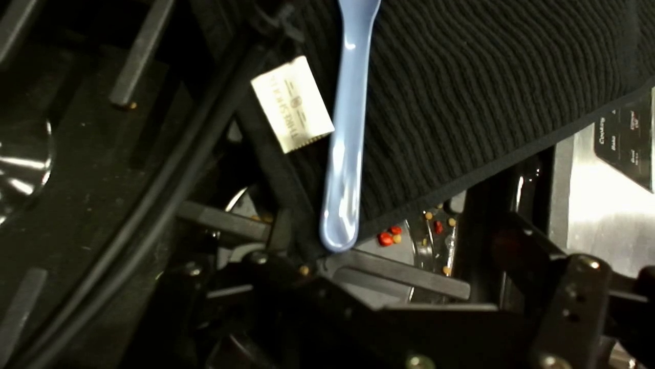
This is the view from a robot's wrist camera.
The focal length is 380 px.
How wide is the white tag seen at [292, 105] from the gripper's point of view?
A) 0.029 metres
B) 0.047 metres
A) 0.029 metres
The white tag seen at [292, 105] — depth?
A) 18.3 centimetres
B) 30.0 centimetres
A) 18.3 centimetres
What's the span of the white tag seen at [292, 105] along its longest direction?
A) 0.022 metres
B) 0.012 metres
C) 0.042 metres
C) 0.042 metres
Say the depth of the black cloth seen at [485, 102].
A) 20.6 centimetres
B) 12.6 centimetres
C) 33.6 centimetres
A) 20.6 centimetres
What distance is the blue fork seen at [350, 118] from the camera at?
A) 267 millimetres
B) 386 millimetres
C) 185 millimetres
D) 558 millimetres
C) 185 millimetres
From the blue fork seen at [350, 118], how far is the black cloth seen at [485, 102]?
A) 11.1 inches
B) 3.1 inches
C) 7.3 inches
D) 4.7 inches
B) 3.1 inches
